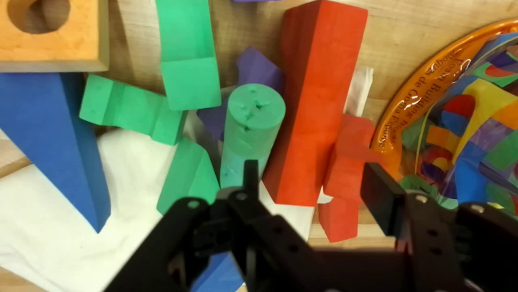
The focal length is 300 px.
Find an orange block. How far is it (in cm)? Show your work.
Location: (338, 212)
Endpoints: (319, 220), (358, 220)
Span in the image = 358 - 319 = 39 px
True span ≈ 4.8 cm
Depth = focal length * true span / span in the image = 300 * 4.8 / 39 = 36.9 cm
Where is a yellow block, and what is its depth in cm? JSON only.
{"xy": [67, 50], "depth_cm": 19.5}
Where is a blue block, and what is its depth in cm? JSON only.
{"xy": [42, 124], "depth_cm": 22.2}
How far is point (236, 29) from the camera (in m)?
0.263
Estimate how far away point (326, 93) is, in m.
0.213
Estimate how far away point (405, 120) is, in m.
0.321
